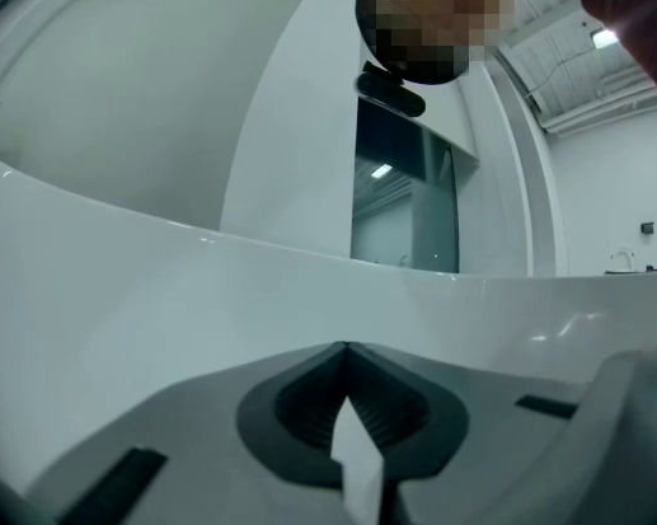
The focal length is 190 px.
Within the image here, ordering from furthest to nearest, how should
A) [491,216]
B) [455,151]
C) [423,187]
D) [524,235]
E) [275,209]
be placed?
[423,187] > [455,151] > [491,216] > [524,235] > [275,209]

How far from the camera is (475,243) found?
2.580 ft

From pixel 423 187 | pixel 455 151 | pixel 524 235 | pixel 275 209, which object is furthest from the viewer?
pixel 423 187

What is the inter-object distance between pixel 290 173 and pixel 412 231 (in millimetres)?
1102

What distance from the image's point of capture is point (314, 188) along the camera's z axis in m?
0.301

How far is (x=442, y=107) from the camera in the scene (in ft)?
2.281

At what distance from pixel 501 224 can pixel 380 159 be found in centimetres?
67.4

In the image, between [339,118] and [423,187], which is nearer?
[339,118]

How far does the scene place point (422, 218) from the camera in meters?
1.115

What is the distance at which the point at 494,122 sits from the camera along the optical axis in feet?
2.095

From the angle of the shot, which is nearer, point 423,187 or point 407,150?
point 407,150

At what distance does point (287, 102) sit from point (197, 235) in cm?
28.2

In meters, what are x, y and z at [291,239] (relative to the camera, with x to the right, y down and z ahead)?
(-0.056, -0.034, 0.286)

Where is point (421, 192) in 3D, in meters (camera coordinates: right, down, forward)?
(0.613, -0.466, 1.132)

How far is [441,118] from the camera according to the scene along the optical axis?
2.222 feet

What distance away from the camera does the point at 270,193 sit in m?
0.276

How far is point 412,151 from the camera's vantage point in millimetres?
966

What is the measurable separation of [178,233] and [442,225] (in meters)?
1.150

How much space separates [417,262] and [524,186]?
73.8 cm

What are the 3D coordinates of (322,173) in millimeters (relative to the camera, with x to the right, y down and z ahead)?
(-13, -151, 306)

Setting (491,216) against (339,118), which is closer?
(339,118)

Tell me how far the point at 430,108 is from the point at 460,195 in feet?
1.591

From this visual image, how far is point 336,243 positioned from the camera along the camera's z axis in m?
0.311
